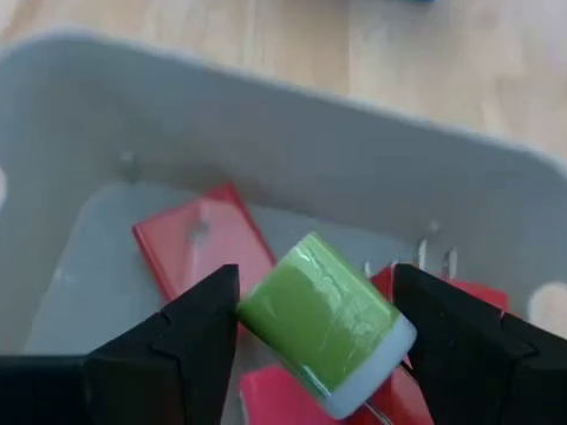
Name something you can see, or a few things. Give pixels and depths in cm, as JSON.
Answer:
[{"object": "pale grey bin", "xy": [253, 141], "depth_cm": 15.5}, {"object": "small green roll", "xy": [320, 318], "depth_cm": 8.2}]

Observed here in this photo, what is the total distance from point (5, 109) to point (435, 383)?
14.4 centimetres

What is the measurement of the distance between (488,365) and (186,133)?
13.3 centimetres

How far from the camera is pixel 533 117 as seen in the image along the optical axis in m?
0.26

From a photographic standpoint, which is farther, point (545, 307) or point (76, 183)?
point (545, 307)

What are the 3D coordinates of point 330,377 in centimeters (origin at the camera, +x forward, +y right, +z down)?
(8.0, 1.0, 3.4)

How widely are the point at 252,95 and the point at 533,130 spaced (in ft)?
0.71

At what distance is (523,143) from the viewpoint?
25.1 cm

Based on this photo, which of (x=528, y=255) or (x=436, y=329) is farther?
(x=528, y=255)

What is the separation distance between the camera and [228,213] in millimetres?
162

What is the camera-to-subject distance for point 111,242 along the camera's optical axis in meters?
0.17

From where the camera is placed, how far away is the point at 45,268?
15.6cm

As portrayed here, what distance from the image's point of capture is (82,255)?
16.4cm

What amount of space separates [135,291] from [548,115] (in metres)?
0.29

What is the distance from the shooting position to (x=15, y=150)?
0.422 feet

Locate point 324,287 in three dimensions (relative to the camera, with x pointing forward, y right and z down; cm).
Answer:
(8.3, 0.9, 1.6)

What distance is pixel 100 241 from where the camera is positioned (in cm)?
16.8

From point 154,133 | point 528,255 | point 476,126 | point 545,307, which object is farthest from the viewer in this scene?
point 476,126
